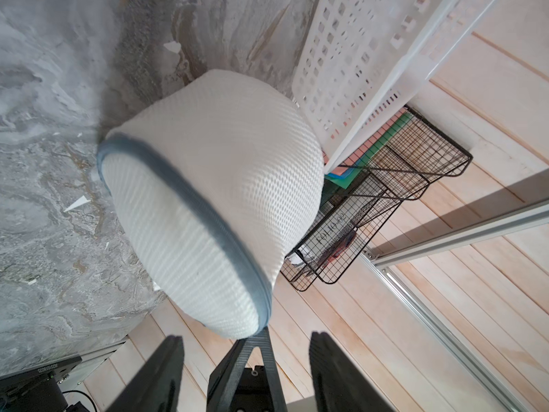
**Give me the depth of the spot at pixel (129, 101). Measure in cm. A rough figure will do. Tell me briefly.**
14cm, roughly.

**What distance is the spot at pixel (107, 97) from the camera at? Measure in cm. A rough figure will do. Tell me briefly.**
13cm, roughly.

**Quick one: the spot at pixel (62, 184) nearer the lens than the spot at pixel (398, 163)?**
Yes

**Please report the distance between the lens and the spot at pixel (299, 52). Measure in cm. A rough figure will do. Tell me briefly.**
26cm or so.

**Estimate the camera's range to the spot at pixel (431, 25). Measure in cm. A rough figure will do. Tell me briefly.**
Approximately 15cm.

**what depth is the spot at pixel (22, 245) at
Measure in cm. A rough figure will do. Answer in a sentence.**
Its depth is about 15cm.

